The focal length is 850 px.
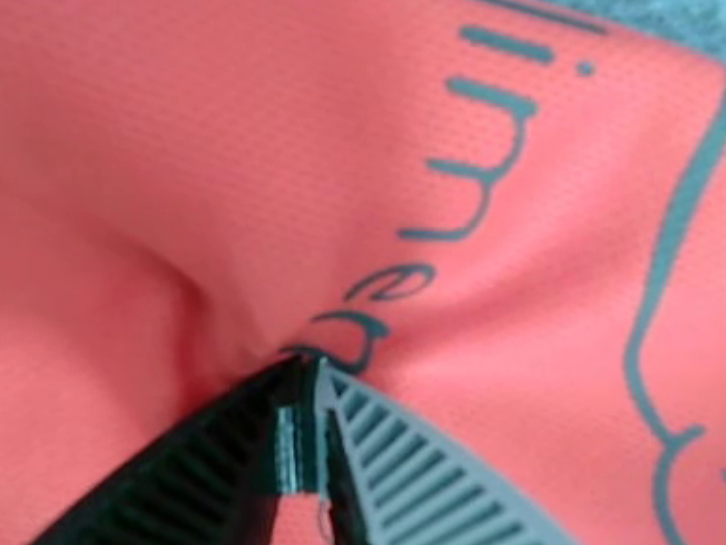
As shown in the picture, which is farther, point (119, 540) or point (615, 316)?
point (615, 316)

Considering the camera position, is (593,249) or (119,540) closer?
(119,540)

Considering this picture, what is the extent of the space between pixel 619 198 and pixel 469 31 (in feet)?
0.106

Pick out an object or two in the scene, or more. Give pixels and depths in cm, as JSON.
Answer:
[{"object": "printed lettering", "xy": [478, 177], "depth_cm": 11.7}]

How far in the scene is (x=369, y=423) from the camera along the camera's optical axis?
107mm

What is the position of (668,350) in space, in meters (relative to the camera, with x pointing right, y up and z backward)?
(0.046, -0.012, -0.130)

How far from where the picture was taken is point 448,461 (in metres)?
0.101

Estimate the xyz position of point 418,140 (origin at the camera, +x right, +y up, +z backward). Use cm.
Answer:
(0.7, 1.8, -11.4)

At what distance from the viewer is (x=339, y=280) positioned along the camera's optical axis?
12.3 centimetres

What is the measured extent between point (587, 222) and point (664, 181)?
1.2cm

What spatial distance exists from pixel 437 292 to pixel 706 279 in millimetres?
39

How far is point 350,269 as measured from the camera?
122 millimetres

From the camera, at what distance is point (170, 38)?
0.350 ft

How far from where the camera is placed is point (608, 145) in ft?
0.389

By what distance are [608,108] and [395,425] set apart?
51 millimetres

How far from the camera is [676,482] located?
0.451 ft

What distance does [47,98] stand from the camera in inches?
4.21
